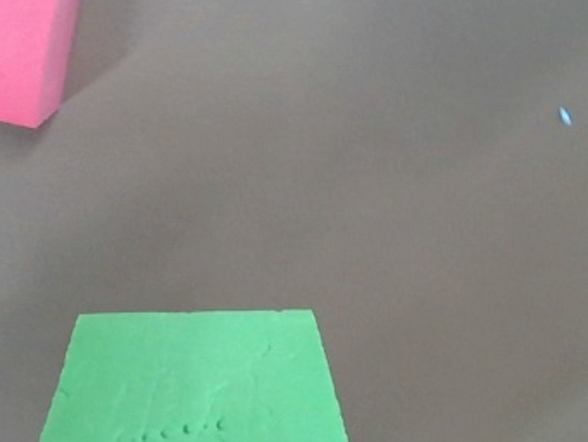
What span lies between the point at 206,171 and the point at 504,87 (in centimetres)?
15.4

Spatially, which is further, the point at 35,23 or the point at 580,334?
the point at 580,334

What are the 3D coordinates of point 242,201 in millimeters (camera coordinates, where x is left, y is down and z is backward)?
(27, -10, -336)

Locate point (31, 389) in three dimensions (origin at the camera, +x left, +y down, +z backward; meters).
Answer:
(0.141, 0.091, -0.347)

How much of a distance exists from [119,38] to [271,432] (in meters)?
0.23

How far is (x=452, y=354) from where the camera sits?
1.261 ft

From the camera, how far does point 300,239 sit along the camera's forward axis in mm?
348

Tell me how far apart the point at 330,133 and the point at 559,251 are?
14.6cm

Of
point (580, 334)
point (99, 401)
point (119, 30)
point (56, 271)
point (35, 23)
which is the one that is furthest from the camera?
point (580, 334)

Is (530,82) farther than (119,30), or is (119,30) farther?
(530,82)

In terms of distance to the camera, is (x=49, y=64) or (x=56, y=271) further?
(x=56, y=271)

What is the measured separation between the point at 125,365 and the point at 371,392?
0.25m

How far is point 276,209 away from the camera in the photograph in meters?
0.34

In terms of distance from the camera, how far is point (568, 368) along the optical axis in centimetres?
40.0

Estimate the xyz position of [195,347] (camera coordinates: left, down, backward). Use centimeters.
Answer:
(2.4, 3.1, -16.0)

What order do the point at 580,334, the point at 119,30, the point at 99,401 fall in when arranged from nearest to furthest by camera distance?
the point at 99,401 → the point at 119,30 → the point at 580,334

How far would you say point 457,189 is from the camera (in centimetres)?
35.4

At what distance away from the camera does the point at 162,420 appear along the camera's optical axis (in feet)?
0.44

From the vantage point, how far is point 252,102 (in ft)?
1.06

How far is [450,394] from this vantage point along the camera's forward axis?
39.2 cm

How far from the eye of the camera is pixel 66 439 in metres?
0.13

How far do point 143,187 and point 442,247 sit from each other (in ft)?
0.53

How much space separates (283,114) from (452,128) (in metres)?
0.09
